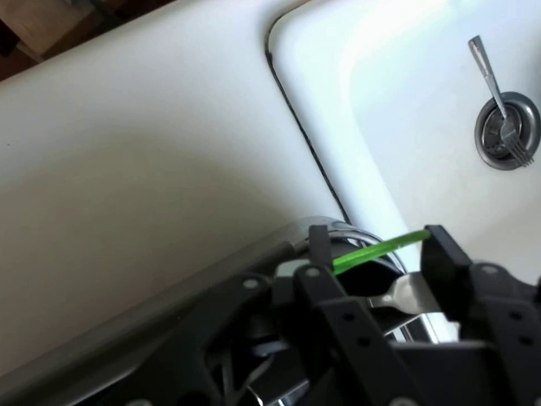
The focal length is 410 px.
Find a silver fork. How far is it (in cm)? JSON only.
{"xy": [509, 133], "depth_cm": 60.9}
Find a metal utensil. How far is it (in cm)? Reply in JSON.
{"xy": [408, 296], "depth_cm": 20.7}
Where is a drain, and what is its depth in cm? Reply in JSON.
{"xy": [523, 116], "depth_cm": 60.9}
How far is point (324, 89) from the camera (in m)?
0.34
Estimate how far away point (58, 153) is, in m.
0.31
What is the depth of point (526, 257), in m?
0.63
